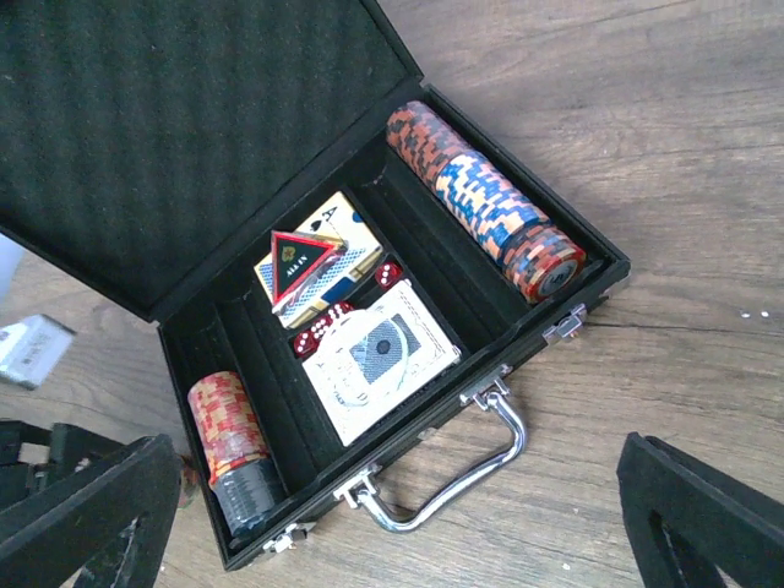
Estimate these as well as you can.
An arm moving in from the image's left side grabs the first object it reaches horizontally. Which is it, the red-black triangle or the lid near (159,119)?
the lid
If this image had been mistakenly mirrored left-to-right, on which side of the lid would the red-black triangle appear, right or left?
left
Which half of a non-mirrored copy of this photo contains the silver hinge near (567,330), right or left?
right
For the silver hinge to come early in a sideways sweep across the picture, which side should the sweep start on, left or right?
right
